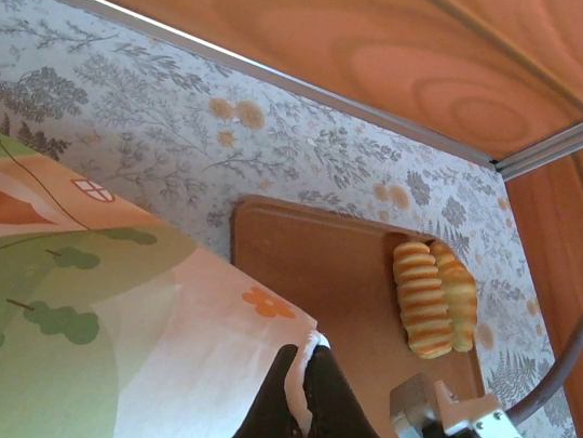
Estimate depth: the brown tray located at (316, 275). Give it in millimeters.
about 481 millimeters
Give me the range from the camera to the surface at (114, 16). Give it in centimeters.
about 45 centimeters
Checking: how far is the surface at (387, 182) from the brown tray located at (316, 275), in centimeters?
about 22 centimeters
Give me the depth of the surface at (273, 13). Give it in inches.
about 20 inches
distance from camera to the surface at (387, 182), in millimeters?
about 626 millimeters
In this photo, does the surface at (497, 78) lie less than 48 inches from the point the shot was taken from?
yep
